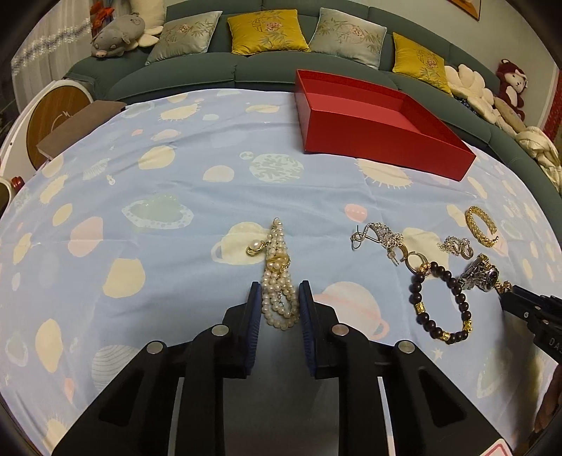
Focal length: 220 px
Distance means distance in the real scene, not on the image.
**Judging from the image, how far is point x=232, y=152 from point x=295, y=371? Round it.**
21 centimeters.

**how far away is point x=298, y=320 from the camera in this shot
Round it.**
12 centimeters.

**Checking: how far is point x=148, y=296 from point x=274, y=57? Round it.**
104 centimeters.

